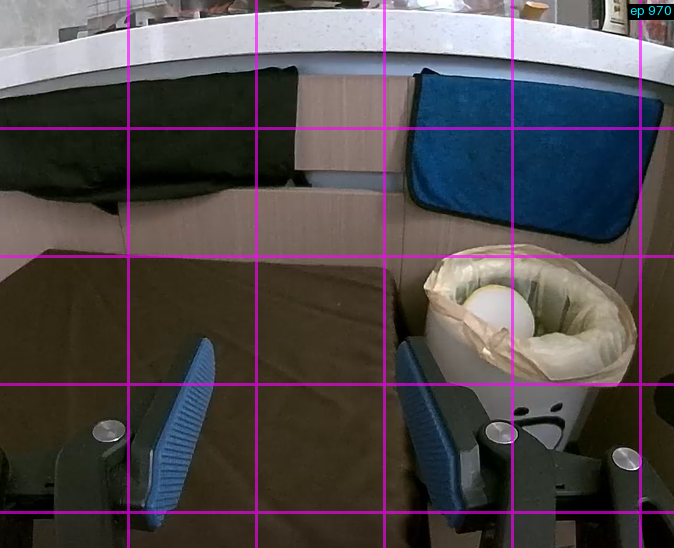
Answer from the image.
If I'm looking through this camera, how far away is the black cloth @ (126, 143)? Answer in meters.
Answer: 0.563 meters
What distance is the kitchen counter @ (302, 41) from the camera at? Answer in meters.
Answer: 0.488 meters
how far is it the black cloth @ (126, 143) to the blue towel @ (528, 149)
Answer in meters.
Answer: 0.556 meters
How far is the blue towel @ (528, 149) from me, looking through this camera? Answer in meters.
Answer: 0.541 meters
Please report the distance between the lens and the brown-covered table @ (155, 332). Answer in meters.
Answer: 0.477 meters
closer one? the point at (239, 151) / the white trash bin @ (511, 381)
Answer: the white trash bin @ (511, 381)
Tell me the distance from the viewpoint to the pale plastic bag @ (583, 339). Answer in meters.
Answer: 0.422 meters
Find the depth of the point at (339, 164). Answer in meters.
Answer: 0.582 meters
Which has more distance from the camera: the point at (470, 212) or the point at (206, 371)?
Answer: the point at (470, 212)
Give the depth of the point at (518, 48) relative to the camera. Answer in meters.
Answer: 0.467 meters
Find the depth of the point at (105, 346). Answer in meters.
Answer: 0.445 meters
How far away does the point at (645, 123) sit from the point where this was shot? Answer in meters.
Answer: 0.503 meters
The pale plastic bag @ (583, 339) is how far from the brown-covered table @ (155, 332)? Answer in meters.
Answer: 0.469 meters
